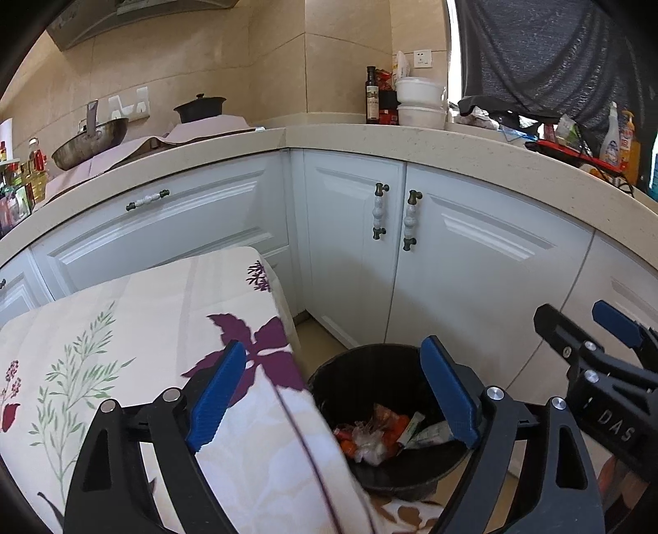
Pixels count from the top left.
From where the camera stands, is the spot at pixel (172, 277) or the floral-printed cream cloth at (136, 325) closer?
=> The floral-printed cream cloth at (136, 325), I think.
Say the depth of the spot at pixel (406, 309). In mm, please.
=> Somewhere near 554 mm.
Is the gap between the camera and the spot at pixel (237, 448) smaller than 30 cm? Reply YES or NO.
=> YES
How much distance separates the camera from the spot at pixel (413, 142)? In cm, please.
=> 34.8 cm or so.
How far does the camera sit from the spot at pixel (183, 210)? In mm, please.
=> Looks like 547 mm.
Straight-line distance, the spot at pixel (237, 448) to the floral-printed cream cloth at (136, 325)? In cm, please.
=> approx 20.7 cm
